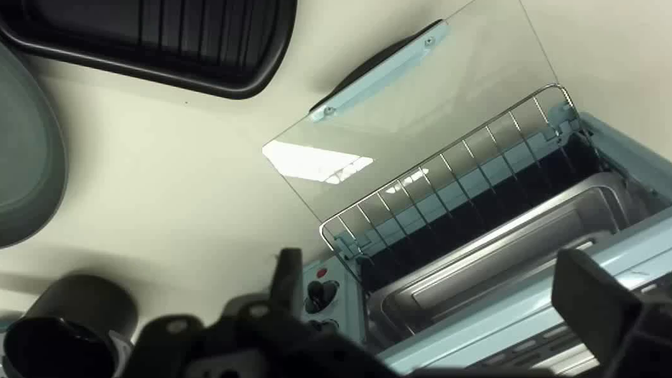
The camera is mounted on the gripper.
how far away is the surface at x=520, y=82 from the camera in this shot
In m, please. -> 0.441
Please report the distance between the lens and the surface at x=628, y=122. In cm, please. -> 45.8
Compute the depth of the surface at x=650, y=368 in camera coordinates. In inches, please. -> 3.4
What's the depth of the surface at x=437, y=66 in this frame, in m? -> 0.435
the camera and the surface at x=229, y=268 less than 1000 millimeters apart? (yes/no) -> Yes.
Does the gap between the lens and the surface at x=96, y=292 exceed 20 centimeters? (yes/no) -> Yes.
